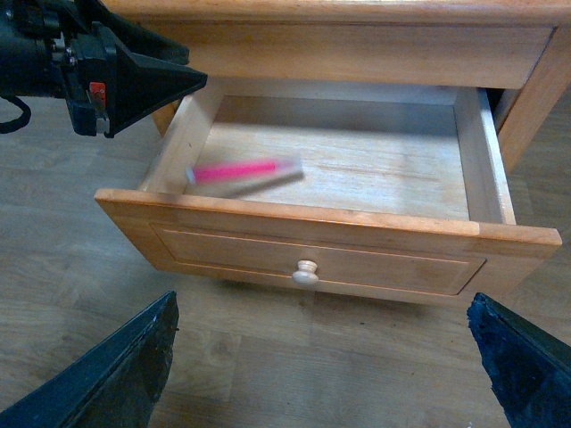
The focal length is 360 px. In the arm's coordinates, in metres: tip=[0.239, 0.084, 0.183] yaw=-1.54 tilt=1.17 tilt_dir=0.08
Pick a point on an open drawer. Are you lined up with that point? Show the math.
Open drawer: at (322, 259)
Where the gripper would land if lowered vertically: below the picture
Error right in the picture ~ 0.007 m
Error up in the picture ~ 0.119 m
Picture right, in the arm's axes = (cos(yaw), sin(yaw)) = (cos(-1.54), sin(-1.54)) = (0.031, -1.000)
Picture up, in the arm's axes = (-sin(yaw), cos(yaw)) = (1.000, 0.031)
Move = error right * picture right + error up * picture up = 0.007 * (0.031, -1.000) + 0.119 * (1.000, 0.031) = (0.119, -0.003) m
New position = tip + move = (0.239, 0.084) + (0.119, -0.003) = (0.358, 0.081) m
Distance to move = sqrt(0.119**2 + (-0.003)**2) = 0.119 m
Lined up (within 0.02 m)? 0.119 >= 0.02, so no
